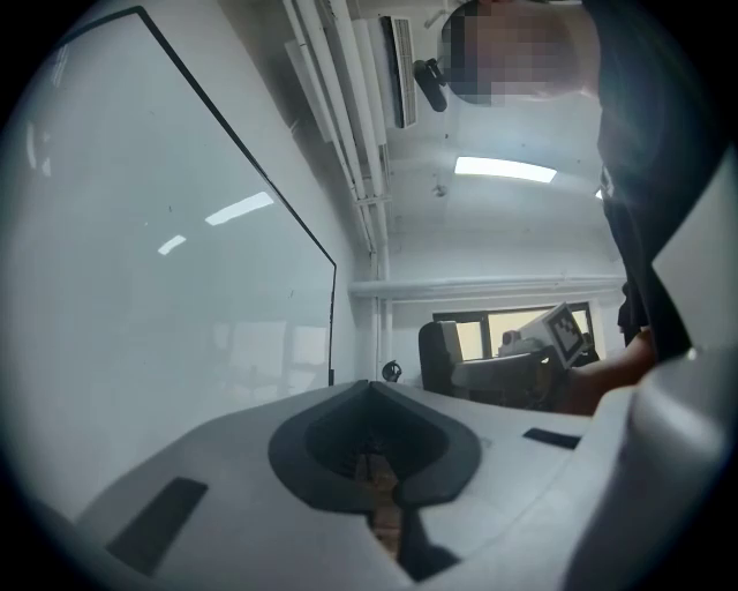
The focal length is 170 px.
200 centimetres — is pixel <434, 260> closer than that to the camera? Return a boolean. false
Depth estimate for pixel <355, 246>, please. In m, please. 2.803 metres
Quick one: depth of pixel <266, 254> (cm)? 44.9 centimetres
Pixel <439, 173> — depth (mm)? 1919 millimetres
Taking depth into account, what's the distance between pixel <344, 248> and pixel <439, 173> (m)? 1.624 metres
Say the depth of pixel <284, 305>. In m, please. 0.528 metres
